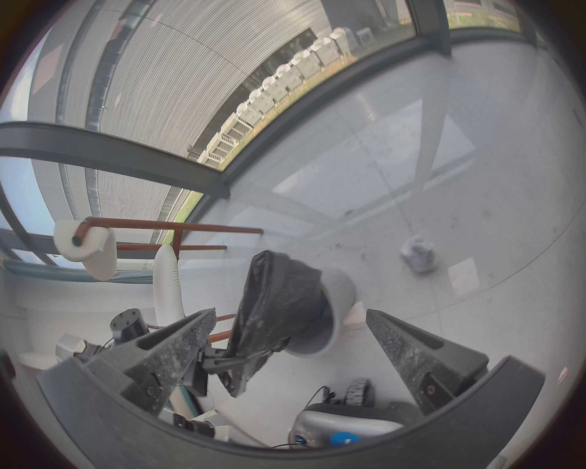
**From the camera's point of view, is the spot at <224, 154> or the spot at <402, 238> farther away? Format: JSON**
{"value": "spot at <224, 154>"}

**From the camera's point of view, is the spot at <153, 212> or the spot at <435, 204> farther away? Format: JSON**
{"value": "spot at <153, 212>"}

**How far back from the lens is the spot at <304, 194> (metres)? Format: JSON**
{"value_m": 0.654}

